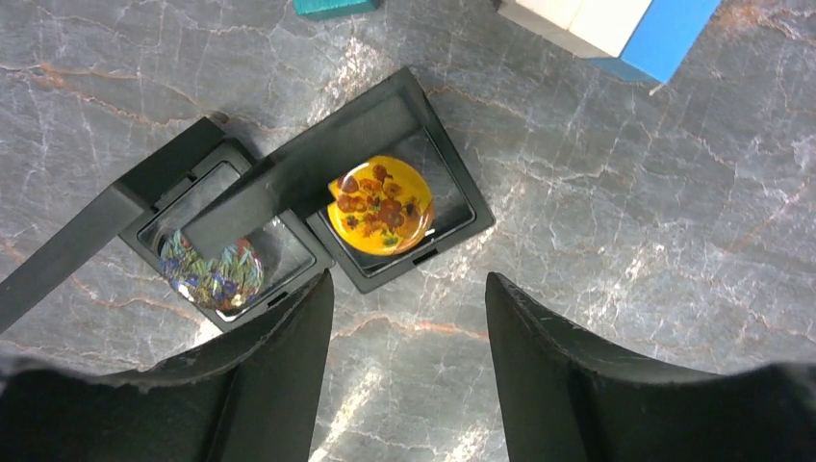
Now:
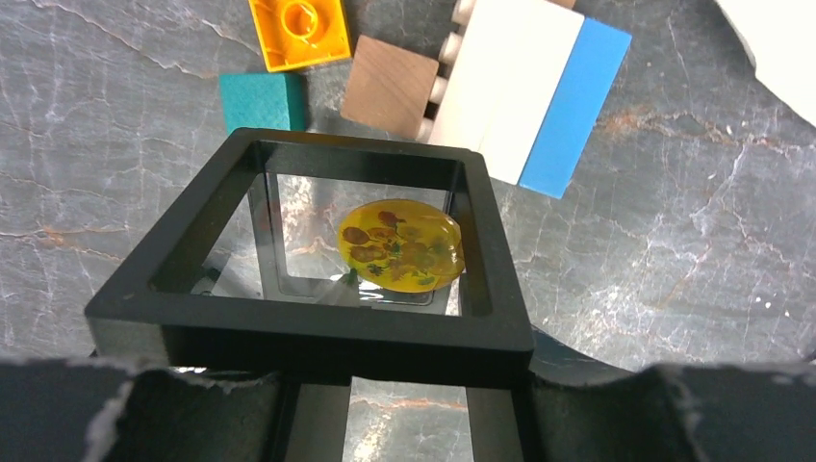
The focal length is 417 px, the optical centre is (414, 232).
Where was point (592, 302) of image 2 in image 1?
[657, 235]
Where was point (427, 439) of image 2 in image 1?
[448, 370]
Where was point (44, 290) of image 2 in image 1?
[38, 142]
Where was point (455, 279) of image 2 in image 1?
moved
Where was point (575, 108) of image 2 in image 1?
out of view
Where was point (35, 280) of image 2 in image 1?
[27, 128]
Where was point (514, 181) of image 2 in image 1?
[615, 54]
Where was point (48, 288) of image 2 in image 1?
[42, 140]
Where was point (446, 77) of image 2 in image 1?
out of view
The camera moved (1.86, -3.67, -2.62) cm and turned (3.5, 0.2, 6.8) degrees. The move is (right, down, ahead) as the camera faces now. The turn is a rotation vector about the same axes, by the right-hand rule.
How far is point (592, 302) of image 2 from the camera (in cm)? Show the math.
Same point in image 1: (657, 235)
Lens distortion: small
Without the rotation = (657, 235) rotated by (-3.5, -0.2, -6.8) degrees = (655, 232)
Parallax in y = 232 - 302 = -70 px
Pixels from centre = 232 - 232 = 0 px
Depth = (focal length * move down - pixels from centre * move ahead) / parallax = (417 * (-3.67) - 0 * (-2.62)) / (-70) = (-1530.39 - 0) / (-70) = -1530.39 / (-70) = 21.9 cm
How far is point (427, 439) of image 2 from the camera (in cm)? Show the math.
Same point in image 1: (448, 370)
Lens distortion: small
Without the rotation = (448, 370) rotated by (-3.5, -0.2, -6.8) degrees = (465, 394)
Parallax in y = 394 - 439 = -45 px
Pixels from centre = 394 - 232 = 162 px
Depth = (focal length * move down - pixels from centre * move ahead) / parallax = (417 * (-3.67) - 162 * (-2.62)) / (-45) = (-1530.39 - (-424.44)) / (-45) = -1105.95 / (-45) = 24.6 cm
